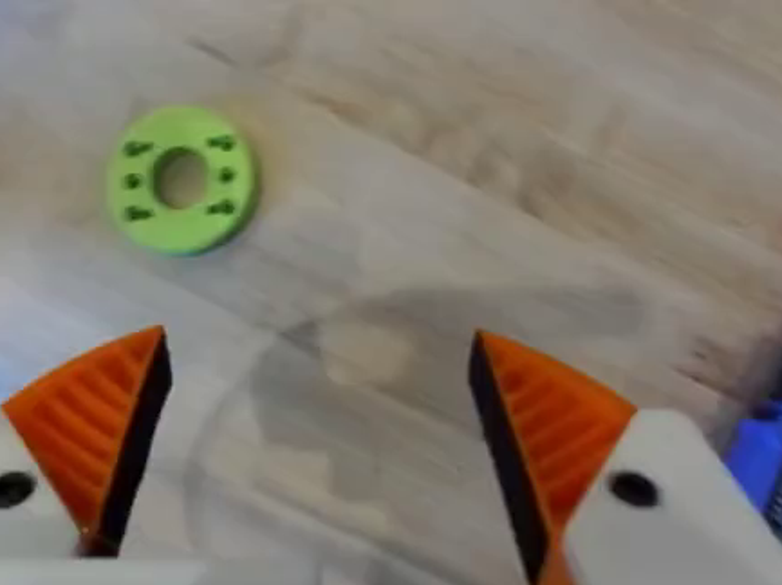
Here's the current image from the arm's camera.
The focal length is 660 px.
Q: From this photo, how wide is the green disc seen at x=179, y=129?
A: Looks like 89mm.
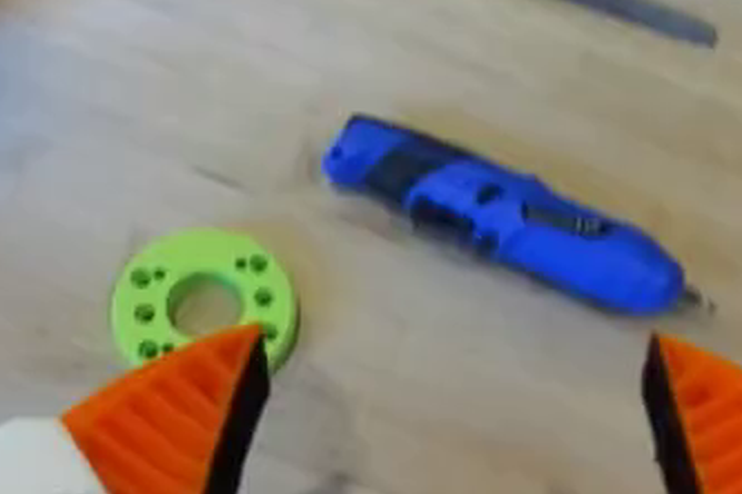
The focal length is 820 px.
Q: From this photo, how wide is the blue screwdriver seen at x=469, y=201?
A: Looks like 49mm.
